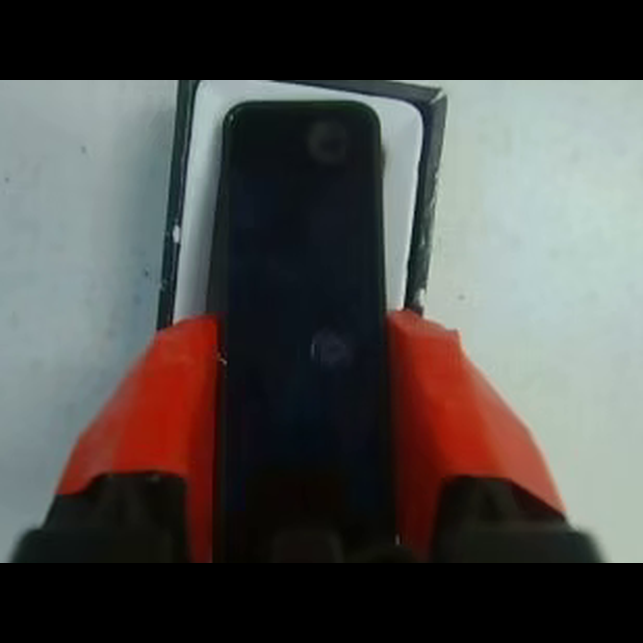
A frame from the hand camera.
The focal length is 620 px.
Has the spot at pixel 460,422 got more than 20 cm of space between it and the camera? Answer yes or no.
no

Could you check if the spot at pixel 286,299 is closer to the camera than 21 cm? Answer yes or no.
yes

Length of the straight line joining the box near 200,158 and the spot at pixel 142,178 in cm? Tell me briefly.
Around 2.7 cm, point to point.

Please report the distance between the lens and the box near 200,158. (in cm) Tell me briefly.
The depth is 11.2 cm.

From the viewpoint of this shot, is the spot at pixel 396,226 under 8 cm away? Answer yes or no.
no

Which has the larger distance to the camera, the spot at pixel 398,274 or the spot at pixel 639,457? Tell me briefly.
My answer is the spot at pixel 639,457.

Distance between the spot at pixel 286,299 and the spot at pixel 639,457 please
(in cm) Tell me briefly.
Just about 9.9 cm.

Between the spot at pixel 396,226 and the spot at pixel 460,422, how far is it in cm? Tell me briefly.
4.4 cm or so.

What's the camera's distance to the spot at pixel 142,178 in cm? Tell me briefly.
It's roughly 13.3 cm from the lens.

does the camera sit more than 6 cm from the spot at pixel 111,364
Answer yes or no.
yes

